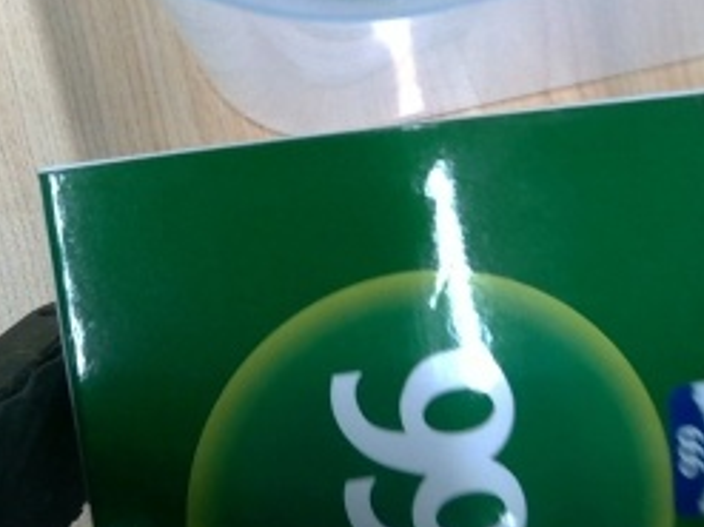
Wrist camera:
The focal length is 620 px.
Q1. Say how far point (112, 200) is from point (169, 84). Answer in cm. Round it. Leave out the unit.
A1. 9

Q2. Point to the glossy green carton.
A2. (400, 371)

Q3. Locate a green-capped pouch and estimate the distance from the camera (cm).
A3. no green-capped pouch in view

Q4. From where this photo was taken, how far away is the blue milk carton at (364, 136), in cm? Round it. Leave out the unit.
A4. not in the image

